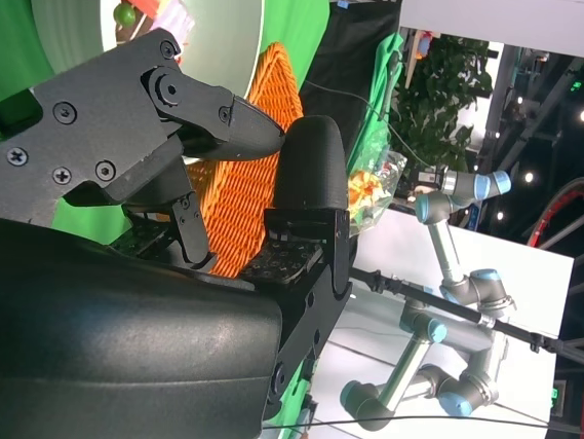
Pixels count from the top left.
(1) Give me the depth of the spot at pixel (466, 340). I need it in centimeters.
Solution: Close to 161.2 cm.
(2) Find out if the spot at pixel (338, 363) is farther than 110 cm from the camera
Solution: Yes.
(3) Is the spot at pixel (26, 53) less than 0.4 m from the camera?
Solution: Yes.
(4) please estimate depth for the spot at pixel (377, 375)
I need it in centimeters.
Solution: 182.2 cm from the camera.
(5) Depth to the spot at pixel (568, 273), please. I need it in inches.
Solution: 75.9 in.
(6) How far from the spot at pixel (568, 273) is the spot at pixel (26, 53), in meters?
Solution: 2.292 m or so.
